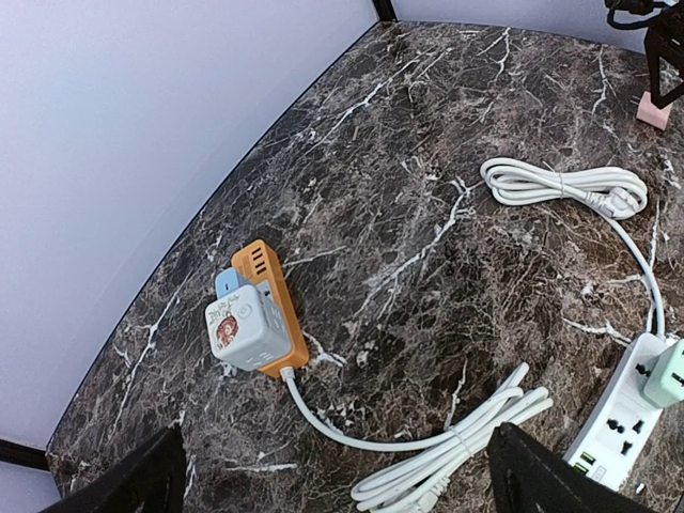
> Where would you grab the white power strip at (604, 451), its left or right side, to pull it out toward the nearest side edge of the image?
right
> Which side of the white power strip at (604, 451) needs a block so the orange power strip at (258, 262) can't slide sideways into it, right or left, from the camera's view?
left
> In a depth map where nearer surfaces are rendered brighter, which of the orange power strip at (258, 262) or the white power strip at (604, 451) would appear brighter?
the white power strip
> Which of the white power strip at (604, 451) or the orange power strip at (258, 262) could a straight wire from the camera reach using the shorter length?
the white power strip
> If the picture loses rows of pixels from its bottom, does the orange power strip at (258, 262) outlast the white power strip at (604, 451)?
yes
